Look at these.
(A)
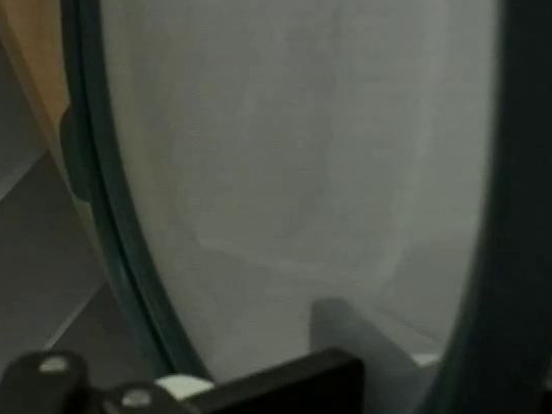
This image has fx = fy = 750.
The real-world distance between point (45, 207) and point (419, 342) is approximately 0.83 m.
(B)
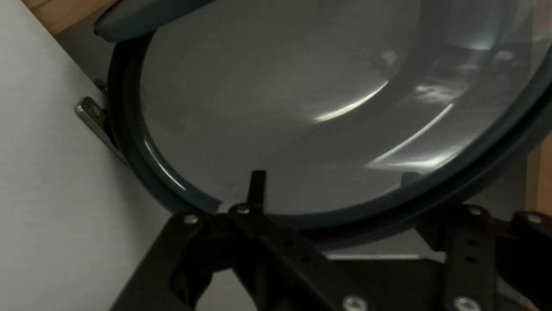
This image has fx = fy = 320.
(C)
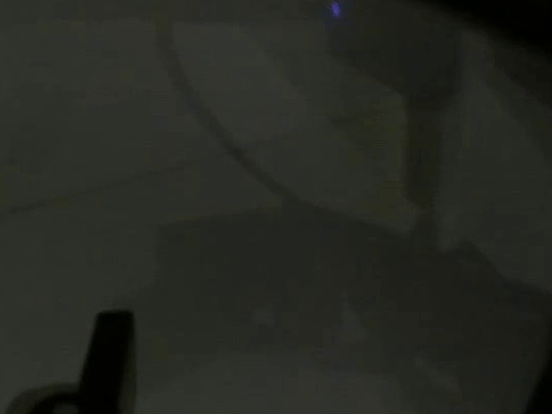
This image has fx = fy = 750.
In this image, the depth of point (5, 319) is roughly 0.38 m.
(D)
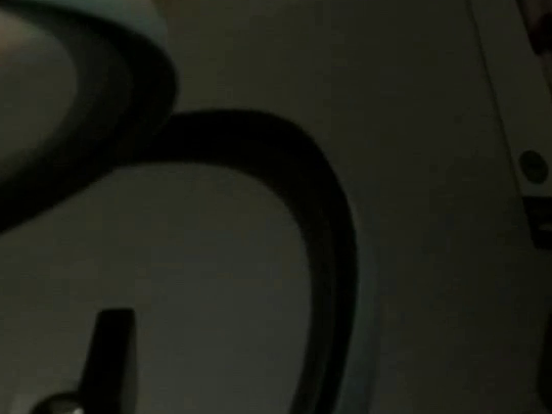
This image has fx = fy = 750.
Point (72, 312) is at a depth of 0.42 m.
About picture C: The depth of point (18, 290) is 0.39 m.
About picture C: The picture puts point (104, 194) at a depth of 0.42 m.
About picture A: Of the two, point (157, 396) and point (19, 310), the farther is point (19, 310).
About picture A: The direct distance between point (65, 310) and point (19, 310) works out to 0.05 m.
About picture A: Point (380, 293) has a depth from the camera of 0.13 m.
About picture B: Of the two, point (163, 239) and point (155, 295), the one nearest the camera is point (155, 295).
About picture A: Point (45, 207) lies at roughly 0.89 m from the camera.
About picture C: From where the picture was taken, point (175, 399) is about 0.36 m away.
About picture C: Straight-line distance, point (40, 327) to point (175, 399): 0.08 m.
